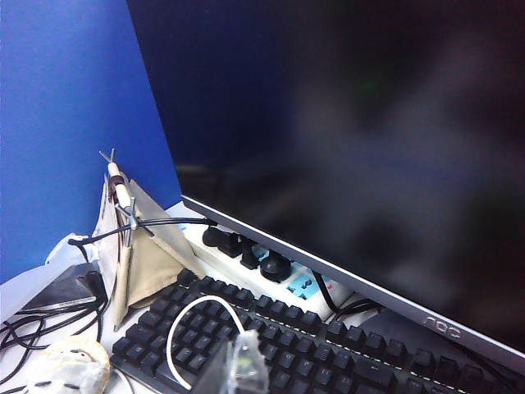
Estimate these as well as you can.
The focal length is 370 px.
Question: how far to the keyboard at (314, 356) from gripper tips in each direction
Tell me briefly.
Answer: 4.9 cm to the right, 22.6 cm down and 15.6 cm forward to get there.

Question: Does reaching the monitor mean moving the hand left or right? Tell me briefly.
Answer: The answer is right.

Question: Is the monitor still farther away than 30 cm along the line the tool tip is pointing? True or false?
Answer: False.

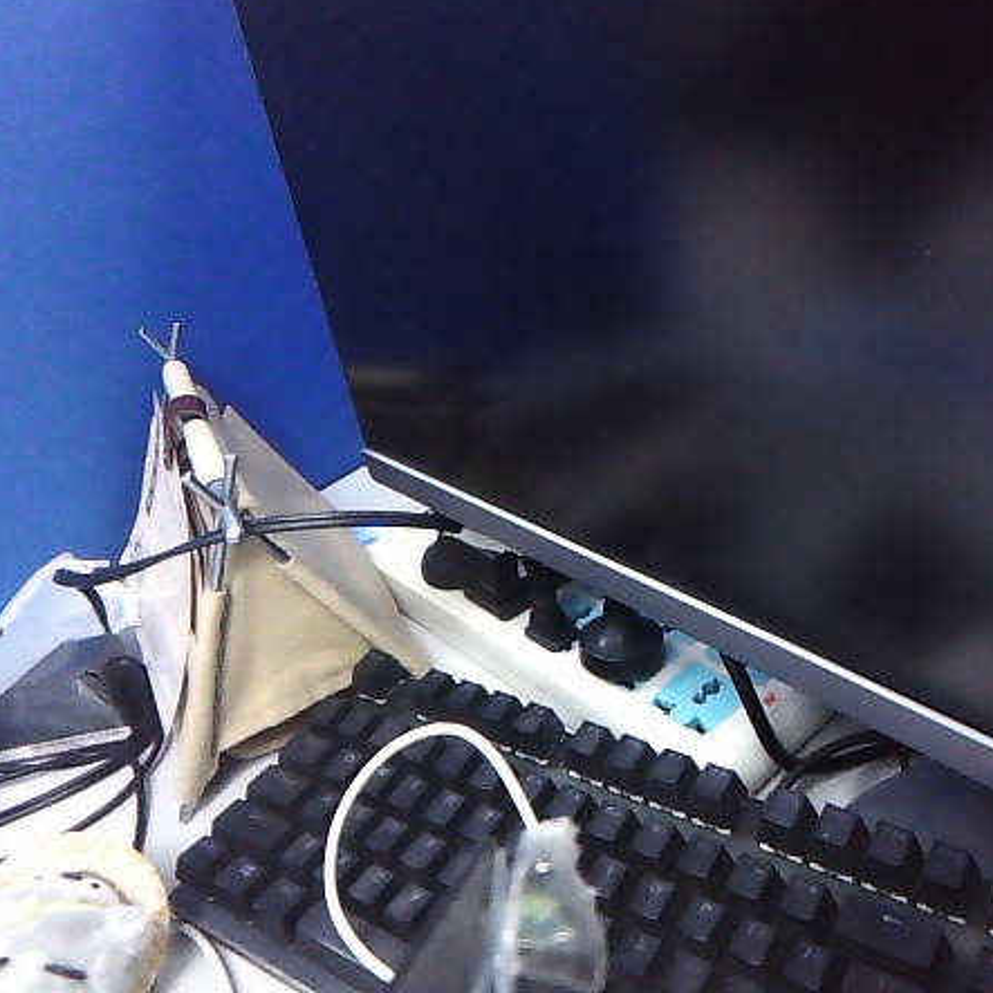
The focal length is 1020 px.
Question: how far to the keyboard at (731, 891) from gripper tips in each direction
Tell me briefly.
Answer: 4.9 cm to the right, 22.4 cm down and 15.5 cm forward to get there.

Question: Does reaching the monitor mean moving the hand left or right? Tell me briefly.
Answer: The answer is right.

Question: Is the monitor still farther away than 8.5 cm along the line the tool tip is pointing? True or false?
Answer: True.

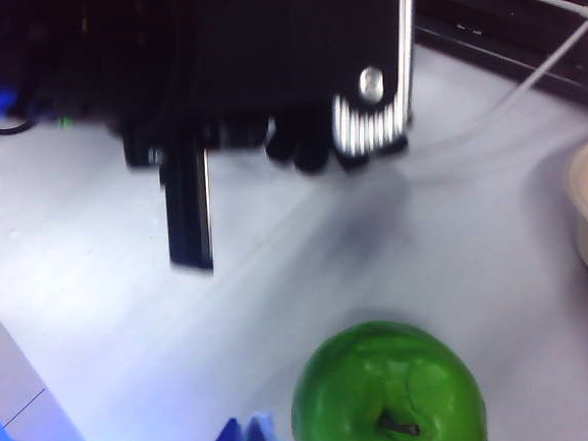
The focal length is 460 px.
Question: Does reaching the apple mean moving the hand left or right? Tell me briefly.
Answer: The answer is right.

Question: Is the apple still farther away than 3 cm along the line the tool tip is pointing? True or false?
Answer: True.

